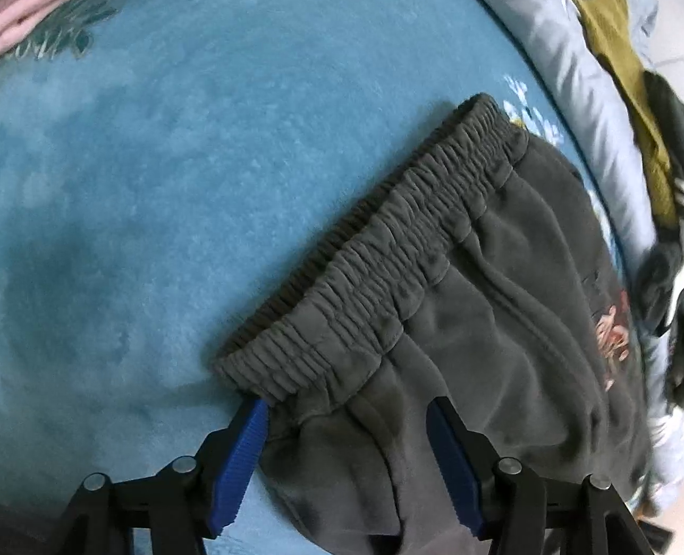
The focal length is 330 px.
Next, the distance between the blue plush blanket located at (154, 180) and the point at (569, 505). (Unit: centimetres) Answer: Just about 19.2 centimeters.
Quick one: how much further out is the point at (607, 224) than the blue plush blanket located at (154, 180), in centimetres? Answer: About 16.1 centimeters.
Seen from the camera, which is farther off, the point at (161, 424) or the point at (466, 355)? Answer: The point at (466, 355) lies farther out.
